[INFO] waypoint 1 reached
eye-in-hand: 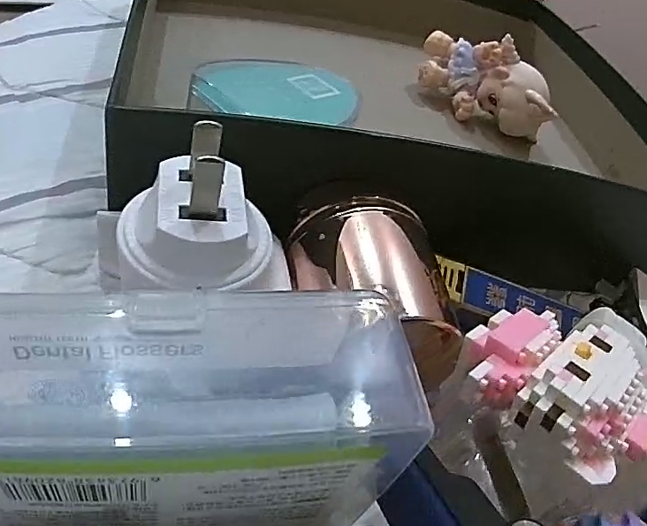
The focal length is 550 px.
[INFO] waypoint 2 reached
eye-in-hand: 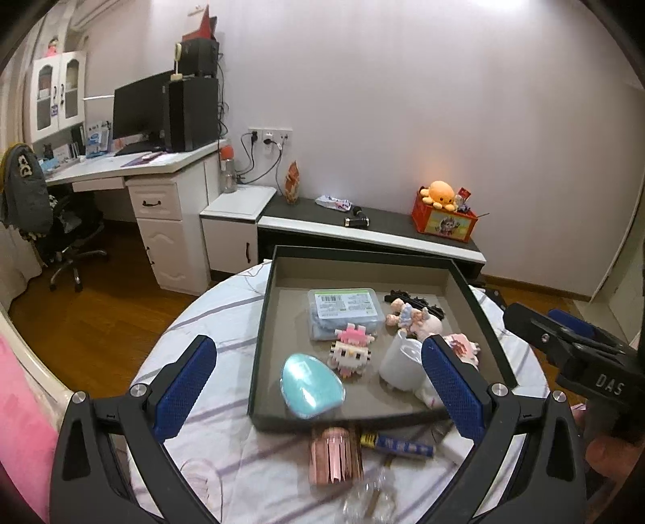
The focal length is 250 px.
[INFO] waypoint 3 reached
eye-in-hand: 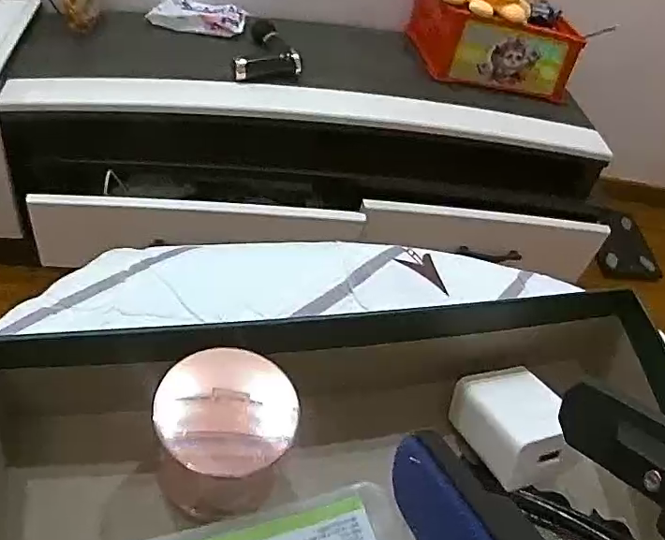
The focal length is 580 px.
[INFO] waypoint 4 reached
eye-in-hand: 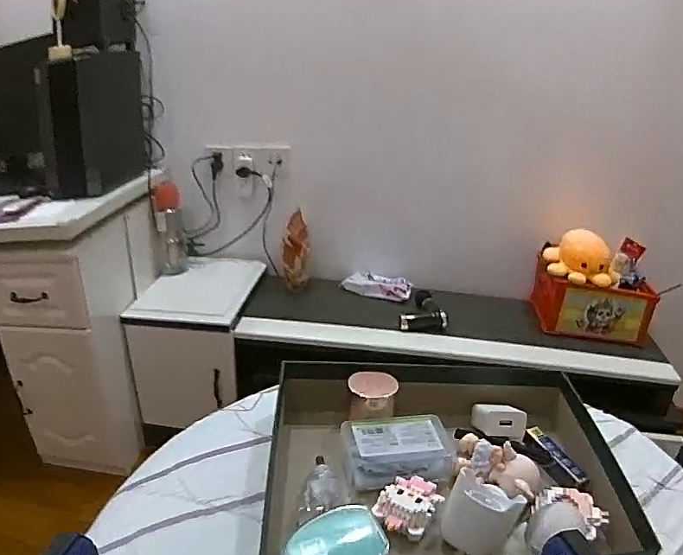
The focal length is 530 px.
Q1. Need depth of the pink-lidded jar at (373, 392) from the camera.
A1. 45.2 cm.

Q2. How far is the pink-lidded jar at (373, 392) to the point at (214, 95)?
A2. 122.0 cm.

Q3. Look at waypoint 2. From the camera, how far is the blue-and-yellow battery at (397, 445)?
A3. 17.7 cm.

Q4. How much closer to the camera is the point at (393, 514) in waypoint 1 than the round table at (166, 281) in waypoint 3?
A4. 15.7 cm.

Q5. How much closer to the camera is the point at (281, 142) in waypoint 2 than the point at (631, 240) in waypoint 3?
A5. 35.0 cm.

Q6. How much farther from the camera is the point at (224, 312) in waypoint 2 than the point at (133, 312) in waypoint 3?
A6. 6.1 cm.

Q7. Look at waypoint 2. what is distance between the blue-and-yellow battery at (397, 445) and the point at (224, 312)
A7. 25.5 cm.

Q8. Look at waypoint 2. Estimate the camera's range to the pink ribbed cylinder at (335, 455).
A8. 15.4 cm.

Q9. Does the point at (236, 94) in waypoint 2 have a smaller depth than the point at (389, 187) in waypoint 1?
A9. No.

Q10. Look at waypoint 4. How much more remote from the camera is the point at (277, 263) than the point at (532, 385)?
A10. 109.3 cm.

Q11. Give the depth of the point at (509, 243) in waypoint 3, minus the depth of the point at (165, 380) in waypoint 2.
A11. 108.7 cm.

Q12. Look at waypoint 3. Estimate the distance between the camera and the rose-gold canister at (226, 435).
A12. 16.4 cm.

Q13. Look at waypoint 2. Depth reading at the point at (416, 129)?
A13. 109.6 cm.

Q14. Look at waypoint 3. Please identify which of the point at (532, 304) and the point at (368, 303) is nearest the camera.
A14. The point at (532, 304).

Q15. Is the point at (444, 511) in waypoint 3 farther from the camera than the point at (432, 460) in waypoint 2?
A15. No.

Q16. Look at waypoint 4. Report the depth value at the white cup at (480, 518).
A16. 33.3 cm.

